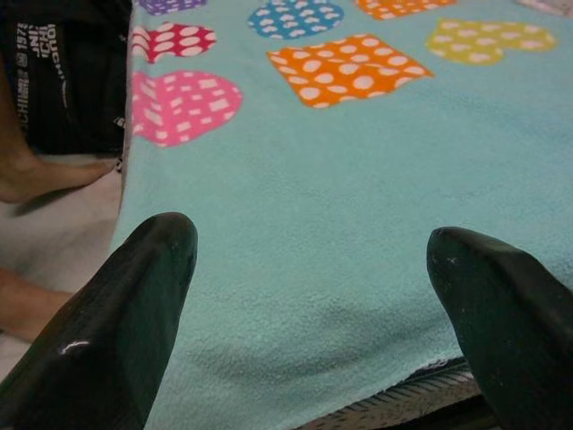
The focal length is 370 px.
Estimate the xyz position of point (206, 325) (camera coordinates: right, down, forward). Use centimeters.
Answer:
(-4.2, 5.7, 18.6)

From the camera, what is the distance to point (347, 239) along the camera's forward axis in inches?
8.56

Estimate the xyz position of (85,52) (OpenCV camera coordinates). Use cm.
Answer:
(-47.8, -38.1, 85.8)

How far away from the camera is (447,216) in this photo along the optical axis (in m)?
0.222

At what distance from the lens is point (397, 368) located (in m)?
0.191

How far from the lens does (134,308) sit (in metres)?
0.064

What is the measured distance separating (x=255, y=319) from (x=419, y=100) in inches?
9.37

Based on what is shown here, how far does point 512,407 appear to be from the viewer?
67mm

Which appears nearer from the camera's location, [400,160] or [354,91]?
[400,160]

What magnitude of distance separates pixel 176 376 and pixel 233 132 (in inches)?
7.73

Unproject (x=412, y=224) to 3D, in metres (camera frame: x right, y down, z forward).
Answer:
(0.075, 0.006, 0.221)

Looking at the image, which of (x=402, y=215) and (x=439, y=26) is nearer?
(x=402, y=215)

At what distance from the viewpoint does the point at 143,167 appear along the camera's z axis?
27.6 cm

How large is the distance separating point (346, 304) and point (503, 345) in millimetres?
124

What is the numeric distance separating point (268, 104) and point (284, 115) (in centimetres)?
2.5

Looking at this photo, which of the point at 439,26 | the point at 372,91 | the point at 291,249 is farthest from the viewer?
the point at 439,26

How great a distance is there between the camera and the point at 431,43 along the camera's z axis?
394 mm

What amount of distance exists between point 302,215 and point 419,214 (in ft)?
0.238

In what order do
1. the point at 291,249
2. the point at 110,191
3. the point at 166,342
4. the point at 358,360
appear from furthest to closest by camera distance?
the point at 110,191 > the point at 291,249 > the point at 358,360 > the point at 166,342

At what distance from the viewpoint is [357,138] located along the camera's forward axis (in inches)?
11.23

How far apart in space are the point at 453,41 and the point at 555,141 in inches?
7.51

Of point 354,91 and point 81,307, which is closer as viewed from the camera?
point 81,307

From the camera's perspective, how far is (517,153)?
0.836 ft
